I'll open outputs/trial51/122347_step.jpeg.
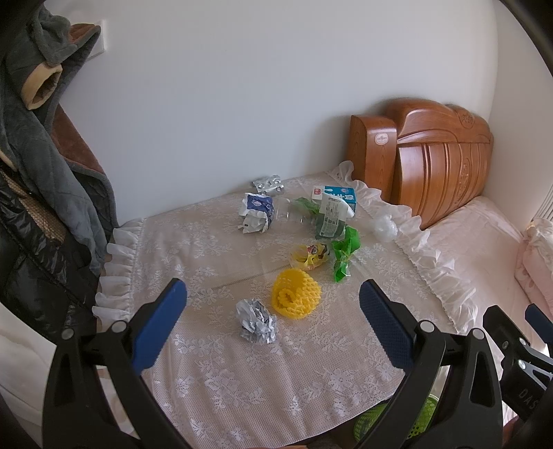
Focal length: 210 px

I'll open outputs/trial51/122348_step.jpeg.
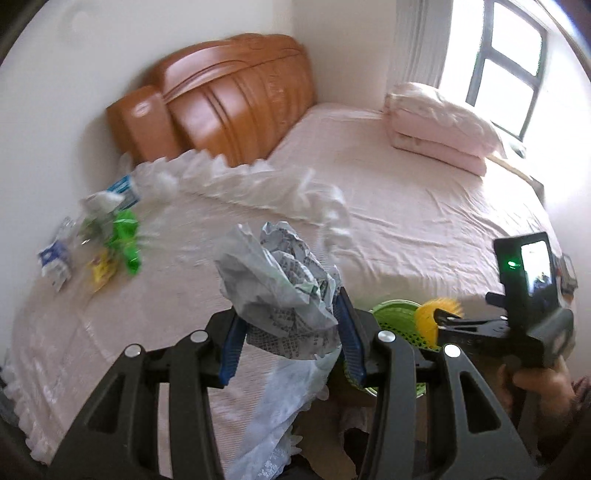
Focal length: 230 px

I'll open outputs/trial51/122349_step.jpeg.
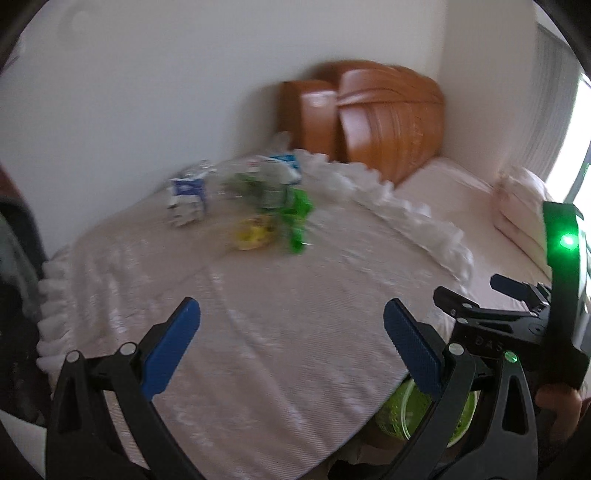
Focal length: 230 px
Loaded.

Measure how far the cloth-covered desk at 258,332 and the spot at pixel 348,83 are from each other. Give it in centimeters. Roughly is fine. Roughly 69 cm.
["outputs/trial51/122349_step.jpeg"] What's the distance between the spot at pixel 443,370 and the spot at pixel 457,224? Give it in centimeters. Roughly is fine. Approximately 114 cm.
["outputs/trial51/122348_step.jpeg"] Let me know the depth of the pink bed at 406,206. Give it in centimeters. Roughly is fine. 81 cm.
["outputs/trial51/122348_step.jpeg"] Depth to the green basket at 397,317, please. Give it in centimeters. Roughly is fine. Roughly 59 cm from the viewpoint.
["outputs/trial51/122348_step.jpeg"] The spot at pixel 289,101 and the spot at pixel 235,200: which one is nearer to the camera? Closer: the spot at pixel 235,200
